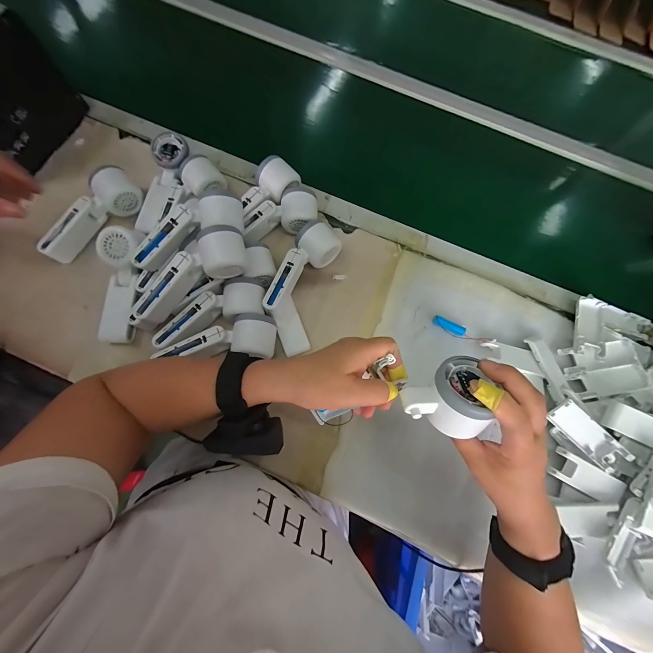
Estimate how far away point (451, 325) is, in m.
0.450
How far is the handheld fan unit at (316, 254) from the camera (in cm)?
44.6
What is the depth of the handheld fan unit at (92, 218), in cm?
44.5
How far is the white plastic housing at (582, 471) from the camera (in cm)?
38.8
